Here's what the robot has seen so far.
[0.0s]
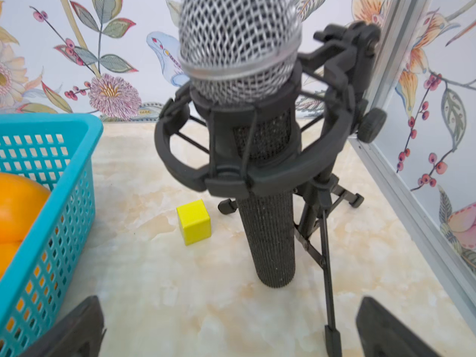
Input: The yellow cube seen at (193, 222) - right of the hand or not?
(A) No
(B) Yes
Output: (A) No
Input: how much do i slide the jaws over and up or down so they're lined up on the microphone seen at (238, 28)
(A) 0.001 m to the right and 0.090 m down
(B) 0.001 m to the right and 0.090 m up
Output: (B) 0.001 m to the right and 0.090 m up
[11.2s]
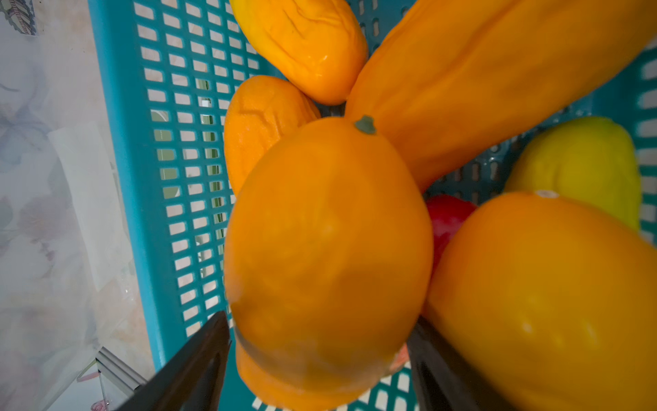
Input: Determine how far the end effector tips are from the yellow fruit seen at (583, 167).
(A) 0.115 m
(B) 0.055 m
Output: (A) 0.115 m
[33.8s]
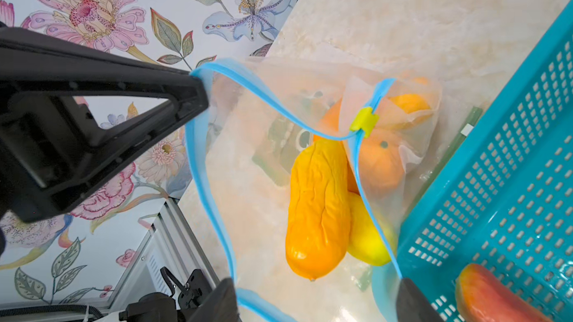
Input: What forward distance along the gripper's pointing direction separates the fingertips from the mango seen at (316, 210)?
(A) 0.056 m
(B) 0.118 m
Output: (B) 0.118 m
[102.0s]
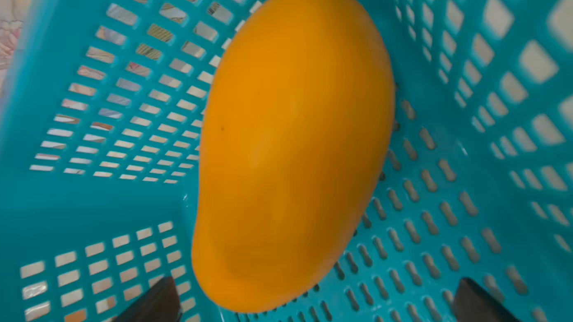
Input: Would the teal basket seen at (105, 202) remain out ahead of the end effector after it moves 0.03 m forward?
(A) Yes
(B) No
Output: (A) Yes
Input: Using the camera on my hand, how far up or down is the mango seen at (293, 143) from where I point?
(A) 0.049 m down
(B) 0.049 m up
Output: (B) 0.049 m up
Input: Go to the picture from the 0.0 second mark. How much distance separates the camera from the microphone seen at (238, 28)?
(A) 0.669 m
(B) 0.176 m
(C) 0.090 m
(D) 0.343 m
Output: (C) 0.090 m
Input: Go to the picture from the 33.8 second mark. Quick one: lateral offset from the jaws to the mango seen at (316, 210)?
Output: 0.005 m to the left.
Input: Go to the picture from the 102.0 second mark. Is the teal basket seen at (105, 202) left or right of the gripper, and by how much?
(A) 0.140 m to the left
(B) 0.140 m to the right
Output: (A) 0.140 m to the left
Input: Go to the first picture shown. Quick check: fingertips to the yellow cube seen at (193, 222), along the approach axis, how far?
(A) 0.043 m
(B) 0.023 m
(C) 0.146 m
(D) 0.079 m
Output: (C) 0.146 m
